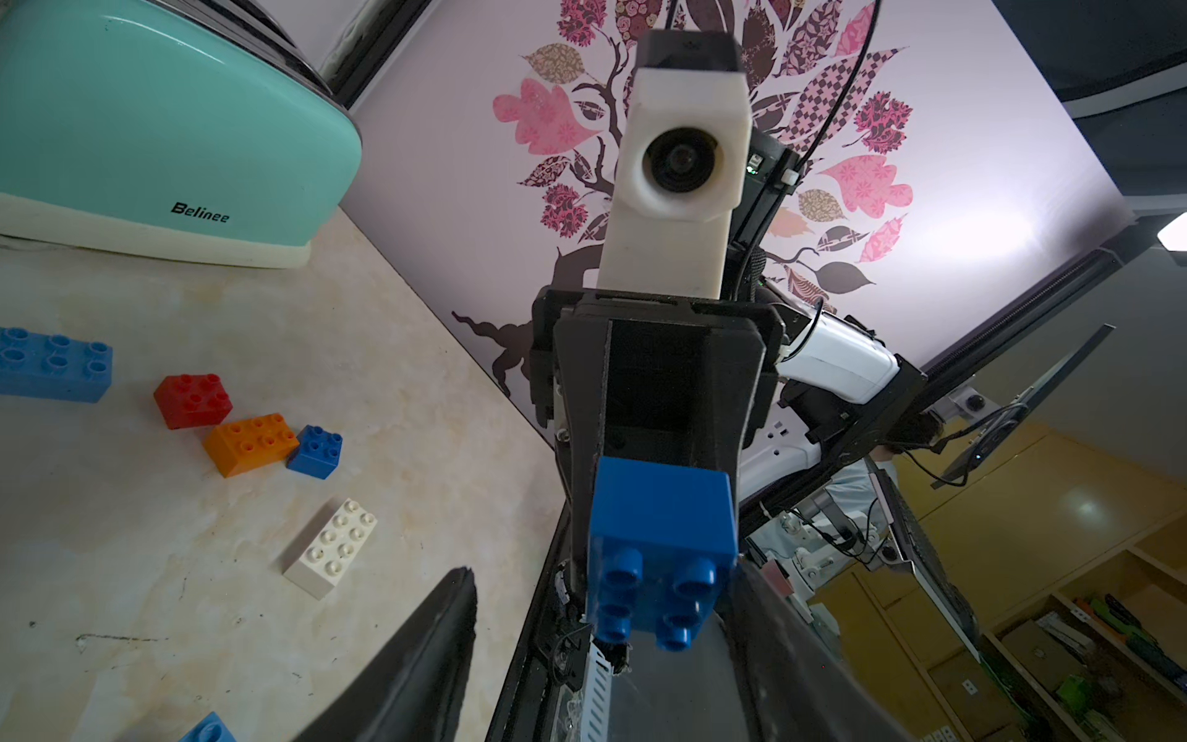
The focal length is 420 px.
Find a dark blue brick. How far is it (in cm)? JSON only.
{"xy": [315, 457], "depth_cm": 34.5}
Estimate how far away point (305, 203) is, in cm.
44.1
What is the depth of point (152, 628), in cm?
22.5
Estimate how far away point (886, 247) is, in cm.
70.3
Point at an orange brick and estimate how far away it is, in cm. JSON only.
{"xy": [249, 444], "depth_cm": 30.7}
